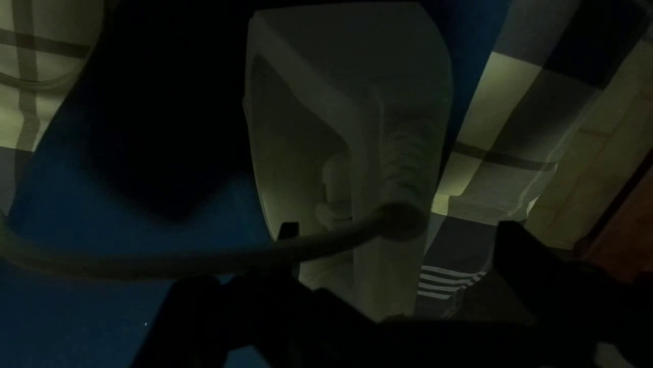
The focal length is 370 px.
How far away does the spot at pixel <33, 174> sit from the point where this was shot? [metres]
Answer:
It's about 0.252 m away.
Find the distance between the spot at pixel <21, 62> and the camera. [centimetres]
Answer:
About 22.0 cm from the camera.
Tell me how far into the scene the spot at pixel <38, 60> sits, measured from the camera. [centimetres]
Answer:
Its depth is about 22.1 cm.
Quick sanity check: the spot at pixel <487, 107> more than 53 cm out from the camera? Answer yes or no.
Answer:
no
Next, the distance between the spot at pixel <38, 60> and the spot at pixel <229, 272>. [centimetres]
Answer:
About 19.9 cm.
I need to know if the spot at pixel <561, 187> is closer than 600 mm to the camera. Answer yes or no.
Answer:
no
